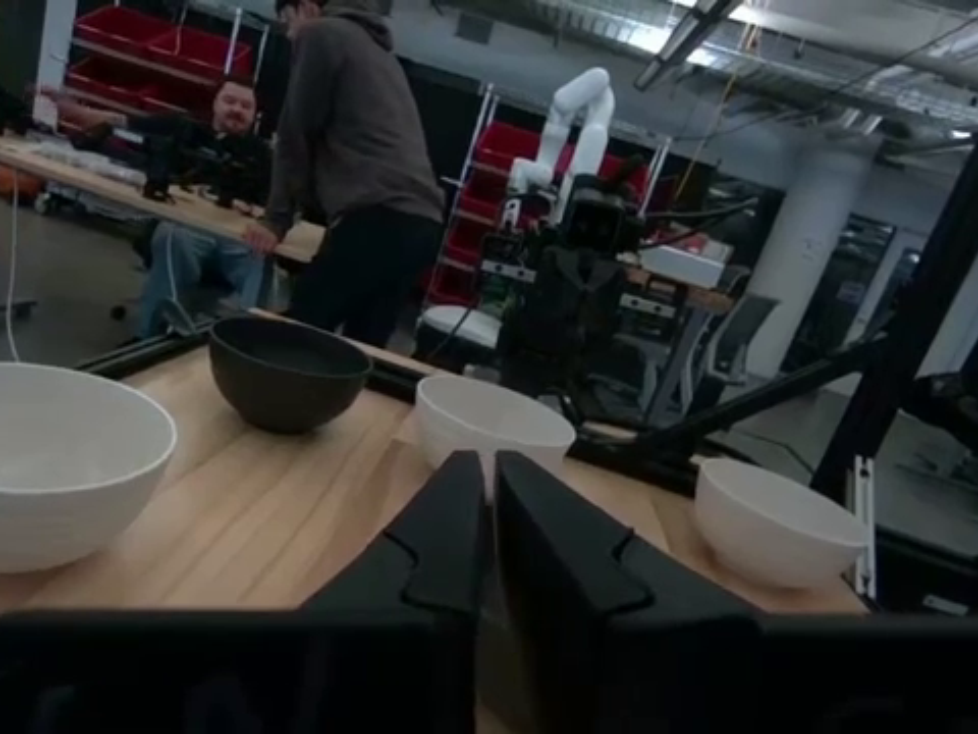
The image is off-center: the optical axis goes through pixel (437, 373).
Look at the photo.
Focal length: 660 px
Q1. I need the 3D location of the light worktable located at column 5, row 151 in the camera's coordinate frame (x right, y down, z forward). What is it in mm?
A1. (-1609, -831, 2437)

